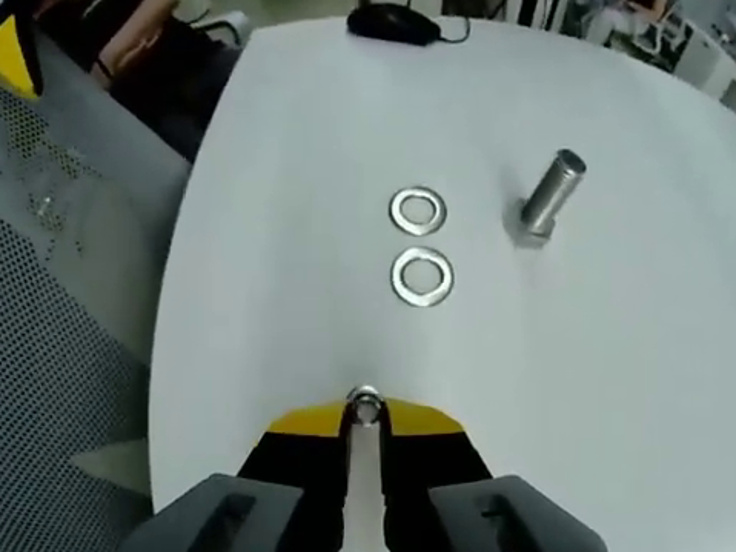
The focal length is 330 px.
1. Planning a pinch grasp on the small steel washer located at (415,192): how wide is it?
3.6 cm
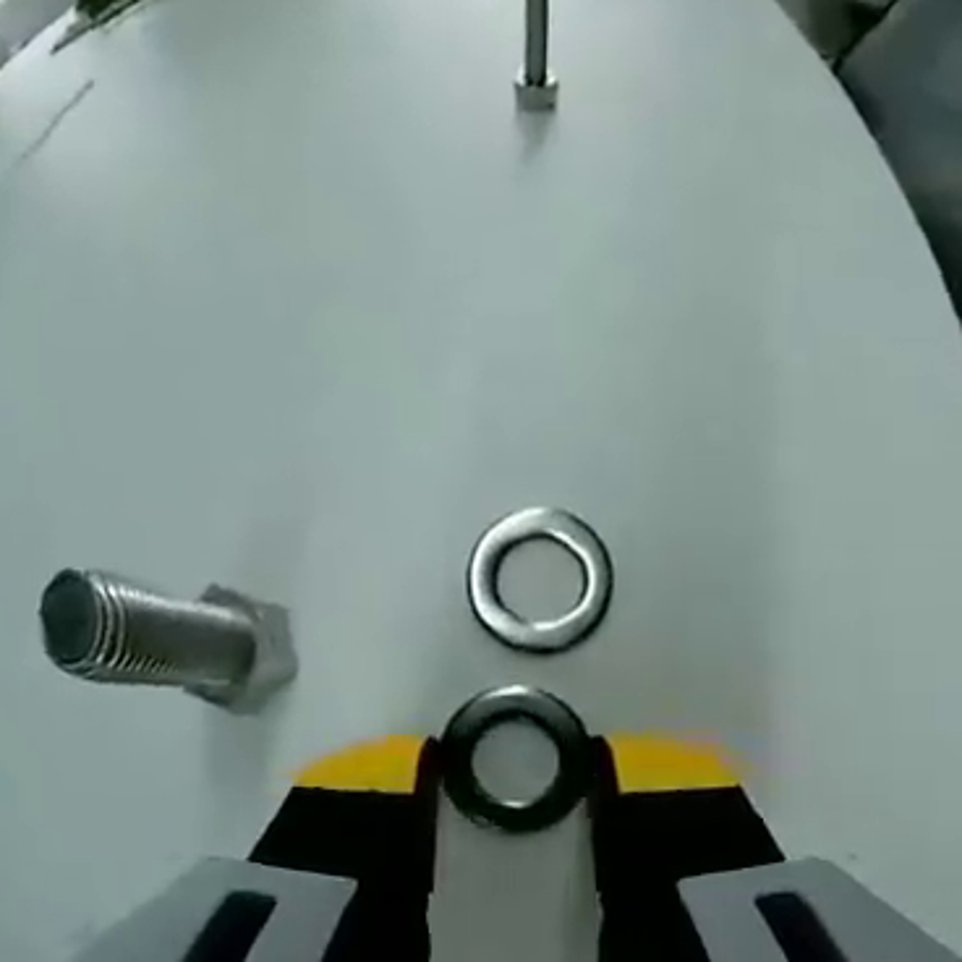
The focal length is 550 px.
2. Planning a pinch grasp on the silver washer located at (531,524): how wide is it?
3.5 cm
